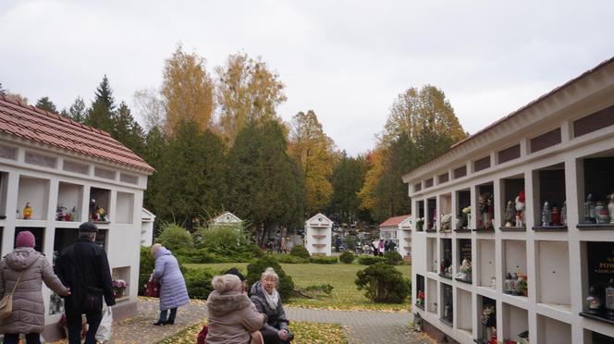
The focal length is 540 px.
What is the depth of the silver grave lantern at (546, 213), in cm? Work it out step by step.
Edges: (545, 200), (545, 227)
True size ≈ 31.0 cm
Apparent size = 227 − 200 = 27 px
Distance from the camera = focal length × true size / apparent size = 540 × 31.0 / 27 = 620.0 cm
